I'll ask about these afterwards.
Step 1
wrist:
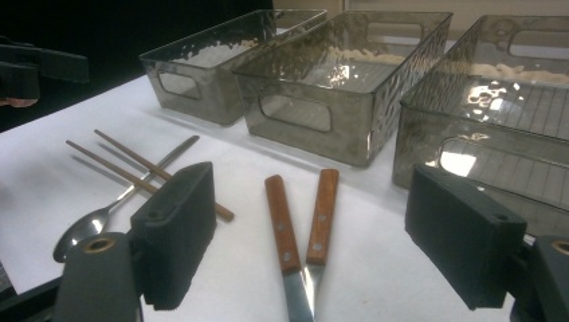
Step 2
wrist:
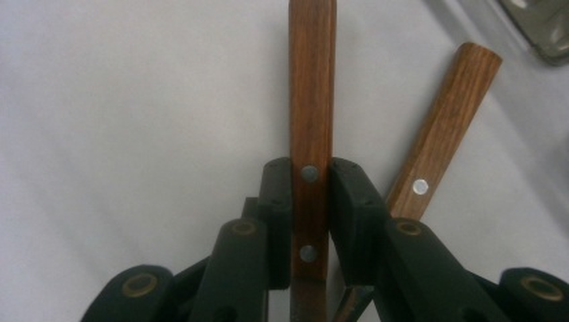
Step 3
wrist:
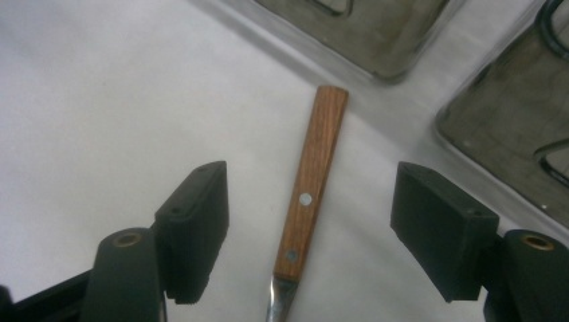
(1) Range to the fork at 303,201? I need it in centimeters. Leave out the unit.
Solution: 14.0
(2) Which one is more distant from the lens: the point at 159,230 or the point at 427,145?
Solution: point at 427,145
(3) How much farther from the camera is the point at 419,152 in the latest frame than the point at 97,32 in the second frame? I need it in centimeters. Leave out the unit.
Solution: 3.2
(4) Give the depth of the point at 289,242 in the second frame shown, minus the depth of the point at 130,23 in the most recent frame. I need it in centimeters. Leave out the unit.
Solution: -11.6
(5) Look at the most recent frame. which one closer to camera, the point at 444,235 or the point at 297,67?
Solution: point at 444,235
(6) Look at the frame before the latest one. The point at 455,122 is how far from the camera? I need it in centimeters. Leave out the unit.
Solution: 11.0
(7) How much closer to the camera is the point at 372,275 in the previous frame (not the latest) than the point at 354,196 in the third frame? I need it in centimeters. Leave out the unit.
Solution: 7.5
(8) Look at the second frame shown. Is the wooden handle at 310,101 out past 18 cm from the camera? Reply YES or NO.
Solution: NO
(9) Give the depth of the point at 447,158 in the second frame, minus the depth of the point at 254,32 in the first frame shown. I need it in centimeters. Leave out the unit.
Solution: -44.8
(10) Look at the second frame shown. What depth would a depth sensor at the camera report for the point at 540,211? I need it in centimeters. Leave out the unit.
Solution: 12.2
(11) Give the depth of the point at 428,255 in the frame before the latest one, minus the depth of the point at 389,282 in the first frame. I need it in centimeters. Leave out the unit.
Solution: -12.7
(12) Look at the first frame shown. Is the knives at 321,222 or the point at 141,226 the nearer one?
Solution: point at 141,226
